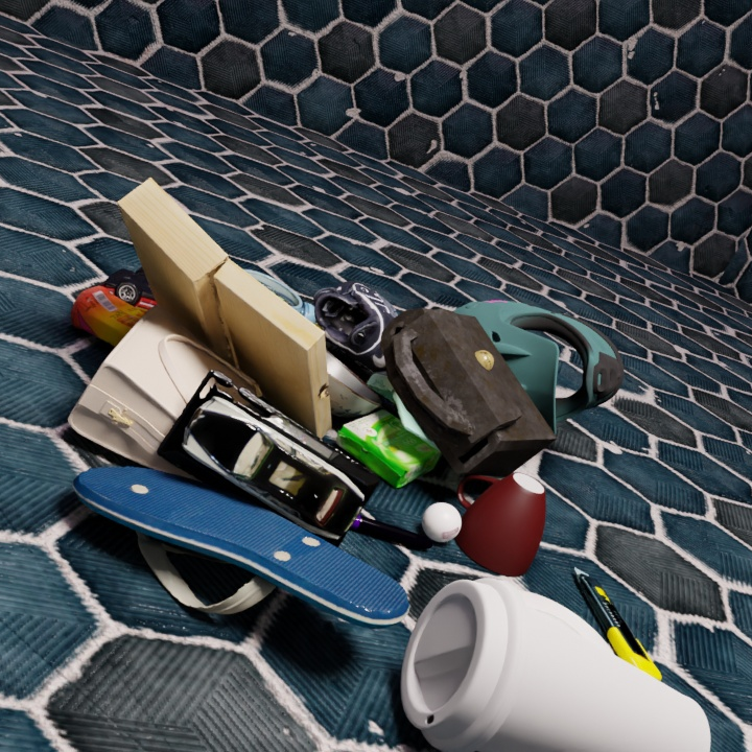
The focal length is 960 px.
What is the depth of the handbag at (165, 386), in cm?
94.8
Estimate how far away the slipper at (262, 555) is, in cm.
77.8
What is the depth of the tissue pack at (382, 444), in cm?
110.9
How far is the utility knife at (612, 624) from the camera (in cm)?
96.9
